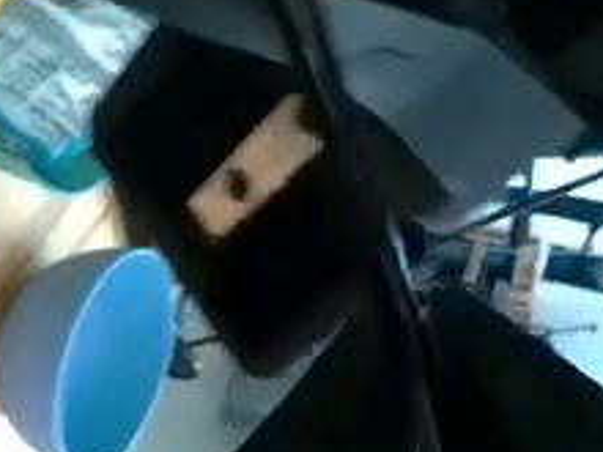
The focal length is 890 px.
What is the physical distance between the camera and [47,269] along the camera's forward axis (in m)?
0.572

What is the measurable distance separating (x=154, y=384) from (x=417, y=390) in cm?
59.3

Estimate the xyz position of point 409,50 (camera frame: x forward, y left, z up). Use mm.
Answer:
(96, -12, 19)

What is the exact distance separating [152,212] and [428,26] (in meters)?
0.081

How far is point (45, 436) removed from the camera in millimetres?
538

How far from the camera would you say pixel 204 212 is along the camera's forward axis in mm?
157

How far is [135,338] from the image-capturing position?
651 millimetres

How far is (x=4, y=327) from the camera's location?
22.02 inches

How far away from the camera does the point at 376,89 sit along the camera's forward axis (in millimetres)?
101

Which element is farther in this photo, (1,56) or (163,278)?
(163,278)

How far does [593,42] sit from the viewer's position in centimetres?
12.2

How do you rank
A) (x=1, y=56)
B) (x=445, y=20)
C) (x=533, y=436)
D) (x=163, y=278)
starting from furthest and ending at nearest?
(x=163, y=278), (x=1, y=56), (x=445, y=20), (x=533, y=436)

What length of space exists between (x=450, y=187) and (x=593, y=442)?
5.4 centimetres

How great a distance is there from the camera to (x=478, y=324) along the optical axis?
0.095 meters

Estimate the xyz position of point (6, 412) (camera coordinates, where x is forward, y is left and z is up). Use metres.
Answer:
(0.561, 0.179, -0.113)

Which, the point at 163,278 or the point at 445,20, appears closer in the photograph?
the point at 445,20

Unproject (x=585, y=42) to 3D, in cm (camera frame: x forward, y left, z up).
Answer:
(12.3, -4.0, 2.6)

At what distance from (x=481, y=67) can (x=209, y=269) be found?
0.235 feet

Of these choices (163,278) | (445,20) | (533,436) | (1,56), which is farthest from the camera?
(163,278)

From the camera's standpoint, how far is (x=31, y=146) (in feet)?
1.311

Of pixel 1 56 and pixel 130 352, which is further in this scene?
pixel 130 352

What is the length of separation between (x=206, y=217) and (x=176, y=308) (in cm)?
50.9
